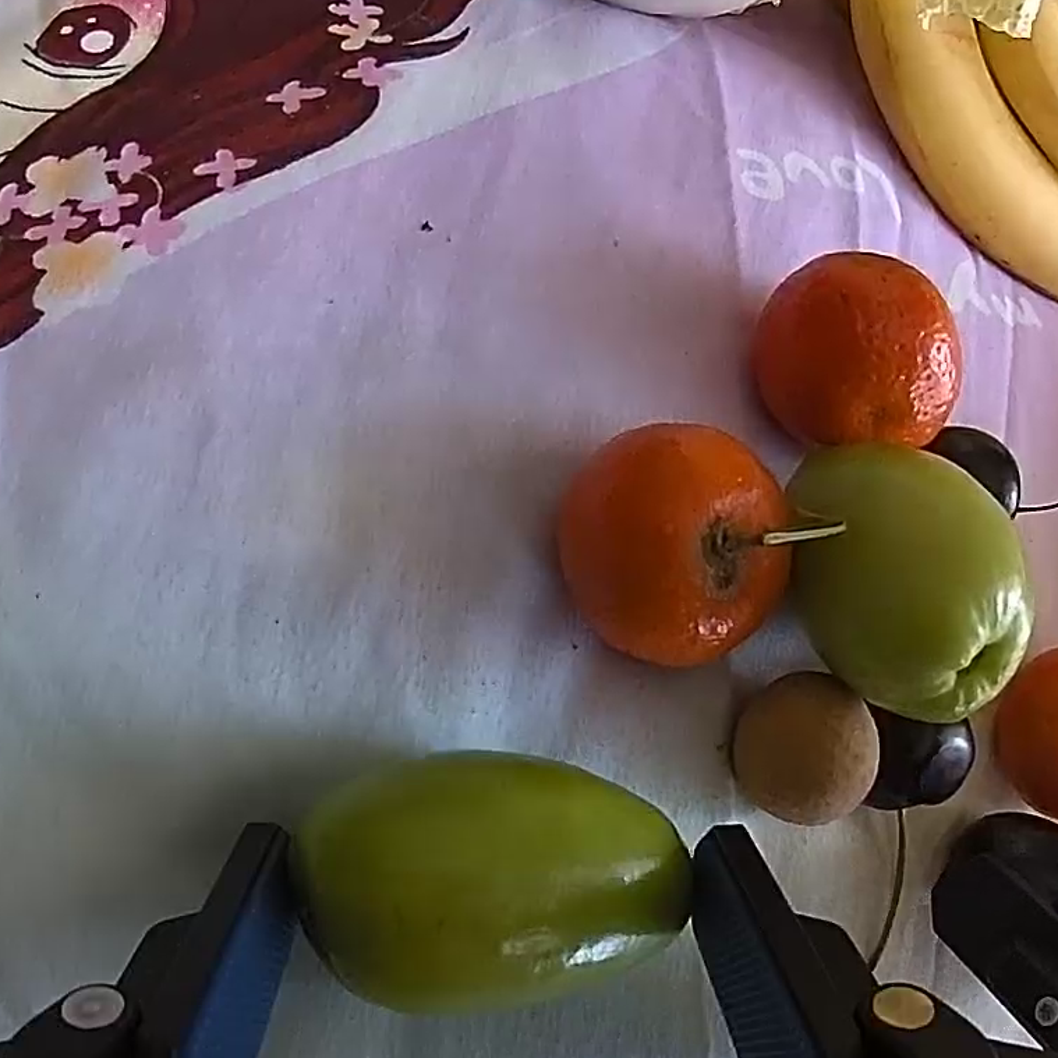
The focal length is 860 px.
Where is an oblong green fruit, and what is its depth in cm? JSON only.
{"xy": [473, 877], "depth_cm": 9.8}
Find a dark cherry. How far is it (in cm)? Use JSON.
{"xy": [922, 759], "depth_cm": 13.4}
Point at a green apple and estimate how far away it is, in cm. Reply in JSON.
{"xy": [913, 601], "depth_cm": 10.8}
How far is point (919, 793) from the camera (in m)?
0.14
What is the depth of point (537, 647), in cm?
13.0
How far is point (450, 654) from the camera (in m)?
0.13
